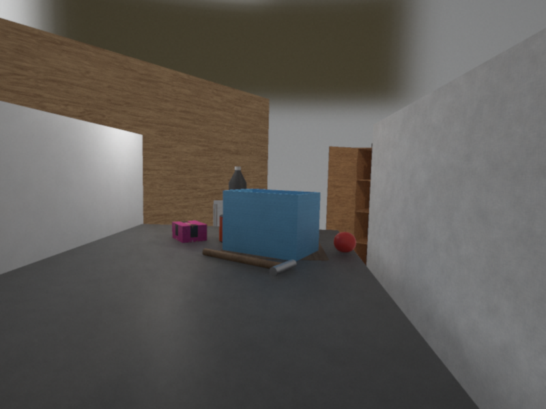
* **less depth (the hammer @ (252, 261) vs the box @ (189, 231)):** the hammer
* **estimated depth of the surface at (476, 230):** 77.3 centimeters
* **closer to camera (the surface at (238, 234) vs the surface at (536, 271)):** the surface at (536, 271)
* **range to the surface at (140, 278):** 95.3 centimeters
* **camera-to-surface at (89, 185) distance:** 137.0 centimeters
* **the surface at (271, 240) distance to camera:** 120.5 centimeters
* **the surface at (213, 273) z distance from camera:** 101.3 centimeters
